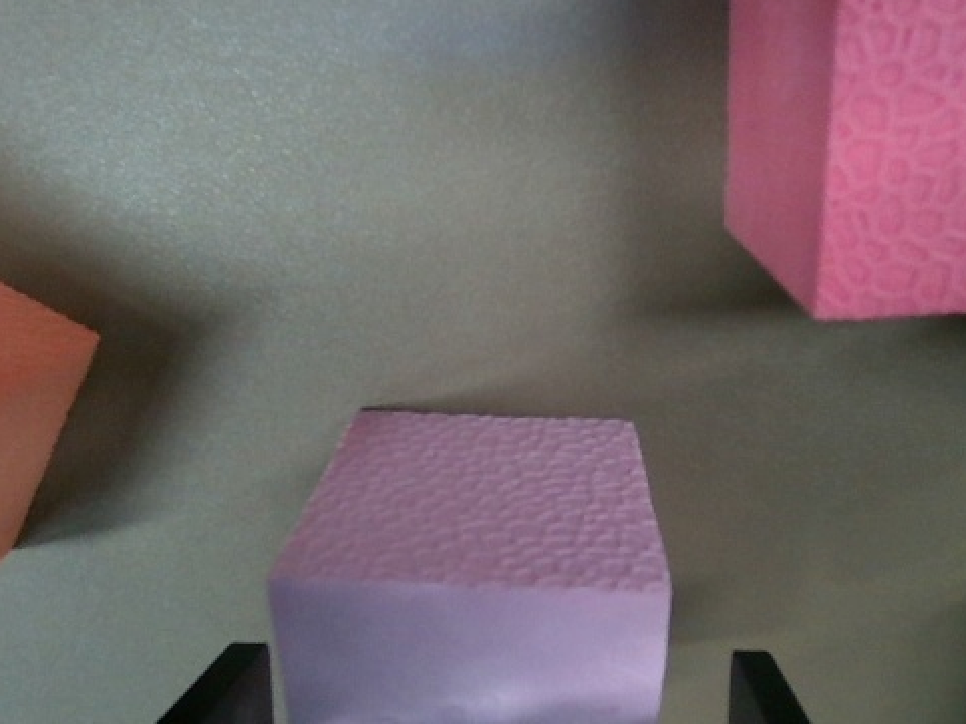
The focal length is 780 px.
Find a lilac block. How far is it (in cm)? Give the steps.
Pixel: (473, 608)
Edges: (274, 639), (667, 639)
Size in the image = 667 - 274 = 393 px
Physical size ≈ 5.7 cm
Distance from the camera = focal length × physical size / size in the image = 780 × 5.7 / 393 = 11.3 cm
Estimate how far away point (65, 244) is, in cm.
15.2
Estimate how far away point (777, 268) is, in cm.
11.3
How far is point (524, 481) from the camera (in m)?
0.140
